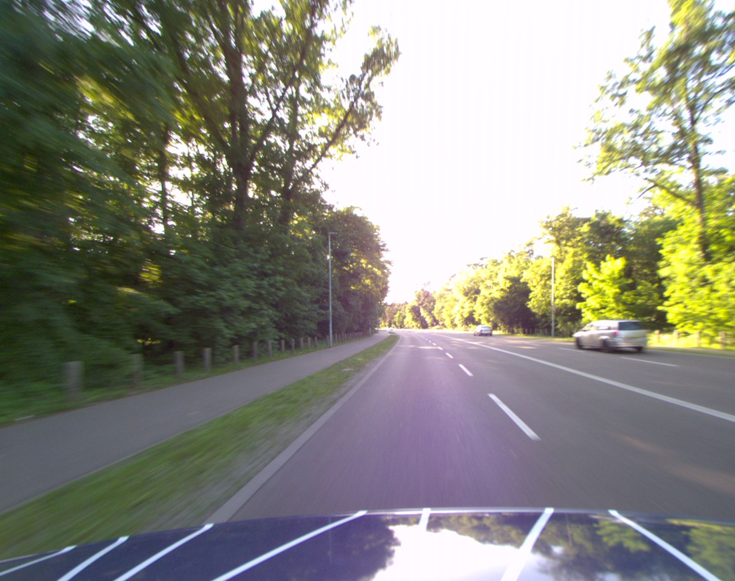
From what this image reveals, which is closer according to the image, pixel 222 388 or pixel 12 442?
pixel 12 442

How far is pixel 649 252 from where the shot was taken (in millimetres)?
31769

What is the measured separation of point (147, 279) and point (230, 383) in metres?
4.88

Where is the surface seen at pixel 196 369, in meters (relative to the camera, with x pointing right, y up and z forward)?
(-6.31, -3.08, 14.86)

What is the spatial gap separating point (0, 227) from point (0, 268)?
1.97 m

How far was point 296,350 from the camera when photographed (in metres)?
23.7

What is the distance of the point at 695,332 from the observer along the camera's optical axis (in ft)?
58.7

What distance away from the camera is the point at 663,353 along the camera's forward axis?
12.3 m

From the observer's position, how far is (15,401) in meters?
8.44

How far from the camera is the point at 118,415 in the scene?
310 inches

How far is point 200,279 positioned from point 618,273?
96.4 feet

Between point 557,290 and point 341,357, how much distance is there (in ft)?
98.9

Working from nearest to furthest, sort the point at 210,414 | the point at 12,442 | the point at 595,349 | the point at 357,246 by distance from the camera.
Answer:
the point at 12,442 < the point at 210,414 < the point at 595,349 < the point at 357,246

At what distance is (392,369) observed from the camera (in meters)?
13.8

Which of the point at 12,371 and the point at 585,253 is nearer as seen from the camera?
the point at 12,371

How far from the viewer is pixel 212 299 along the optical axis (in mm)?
14914

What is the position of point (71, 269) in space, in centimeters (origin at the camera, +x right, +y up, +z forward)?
(-747, 46, 1093)

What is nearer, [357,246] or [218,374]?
[218,374]

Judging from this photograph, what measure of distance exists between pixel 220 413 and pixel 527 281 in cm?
4803

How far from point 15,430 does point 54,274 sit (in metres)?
4.17

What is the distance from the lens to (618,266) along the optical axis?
27856 millimetres

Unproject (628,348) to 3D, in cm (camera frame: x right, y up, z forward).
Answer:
(1023, -220, 1255)

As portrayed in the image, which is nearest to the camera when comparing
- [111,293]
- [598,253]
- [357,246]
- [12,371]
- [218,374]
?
[12,371]
